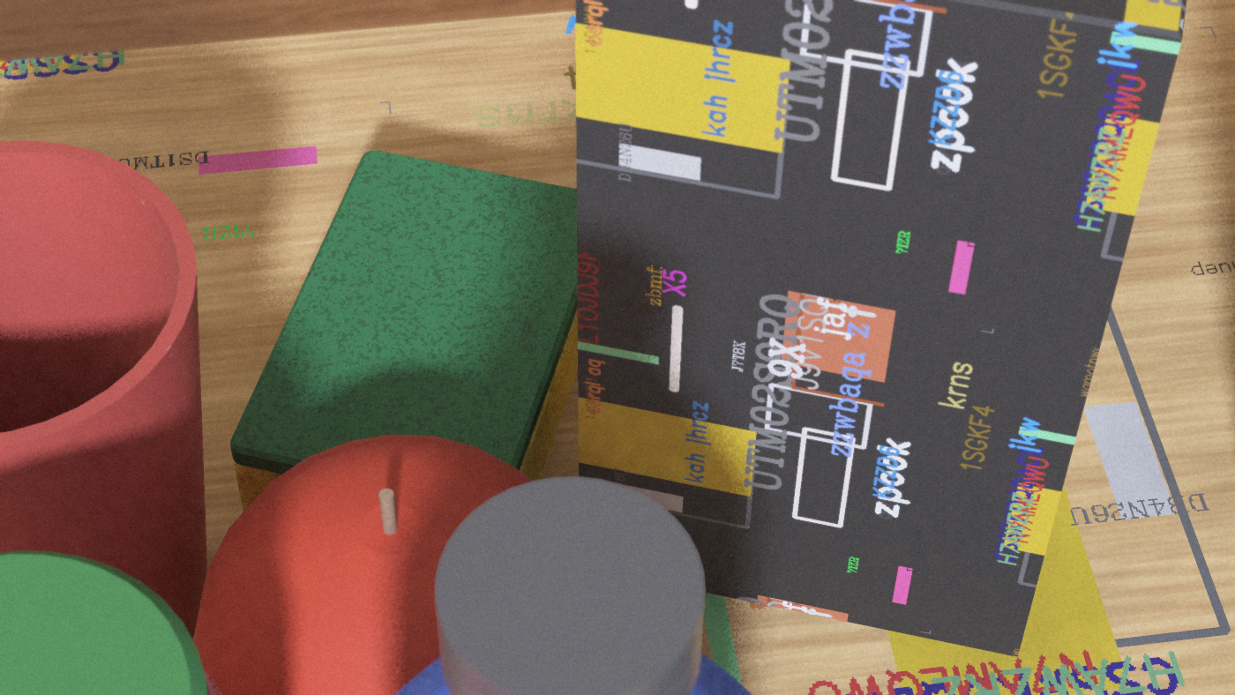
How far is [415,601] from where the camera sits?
391 mm

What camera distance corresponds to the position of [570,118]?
0.564 meters

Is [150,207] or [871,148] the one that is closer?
[871,148]

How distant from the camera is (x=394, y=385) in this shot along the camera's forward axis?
47.3 centimetres

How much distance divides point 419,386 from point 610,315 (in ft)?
0.240

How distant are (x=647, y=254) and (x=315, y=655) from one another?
90mm

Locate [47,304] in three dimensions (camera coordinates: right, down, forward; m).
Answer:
(-0.110, -0.008, 0.441)

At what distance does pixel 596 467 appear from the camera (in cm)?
45.0

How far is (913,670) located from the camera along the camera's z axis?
0.463 m

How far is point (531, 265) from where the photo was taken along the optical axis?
0.495 metres

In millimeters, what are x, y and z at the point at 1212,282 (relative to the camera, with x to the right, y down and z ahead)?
(138, -15, 531)

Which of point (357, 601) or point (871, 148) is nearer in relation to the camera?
point (871, 148)

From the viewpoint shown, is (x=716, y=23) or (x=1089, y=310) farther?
(x=1089, y=310)

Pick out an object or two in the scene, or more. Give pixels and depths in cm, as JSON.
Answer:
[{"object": "sponge", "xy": [424, 322], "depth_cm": 48.5}]

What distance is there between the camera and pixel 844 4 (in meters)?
0.345

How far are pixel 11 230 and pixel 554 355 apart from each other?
0.115 metres

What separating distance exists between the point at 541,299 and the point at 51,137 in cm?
14.6

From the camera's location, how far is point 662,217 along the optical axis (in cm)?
39.1
